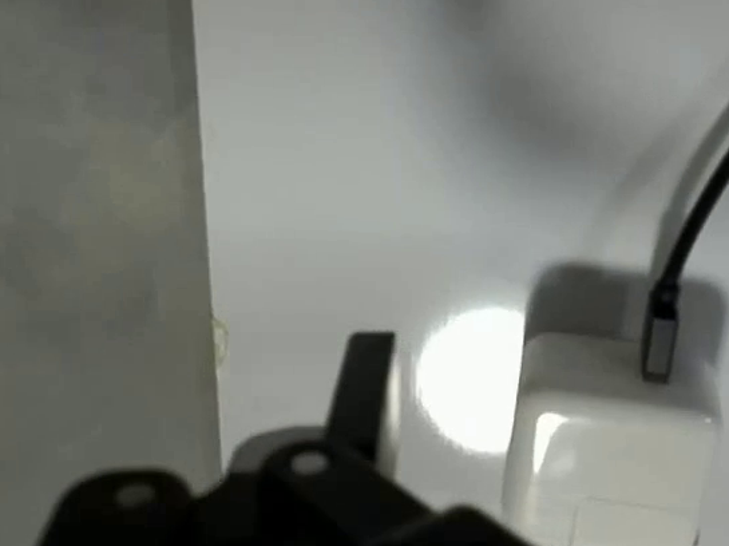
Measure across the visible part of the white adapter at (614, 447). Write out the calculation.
Physical size ≈ 4.3 cm
Edges: (512, 431), (710, 463)
Apparent size = sqrt((710 - 512)^2 + (463 - 431)^2) = 201 px
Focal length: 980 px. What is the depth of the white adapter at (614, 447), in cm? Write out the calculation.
Distance from the camera = focal length * physical size / apparent size = 980 * 4.3 / 201 = 21.0 cm
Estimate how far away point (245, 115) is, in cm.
22.4
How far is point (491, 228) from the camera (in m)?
0.228
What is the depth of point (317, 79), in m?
0.218
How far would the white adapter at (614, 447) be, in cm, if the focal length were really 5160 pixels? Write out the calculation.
Distance from the camera = focal length * physical size / apparent size = 5160 * 4.3 / 201 = 110.4 cm
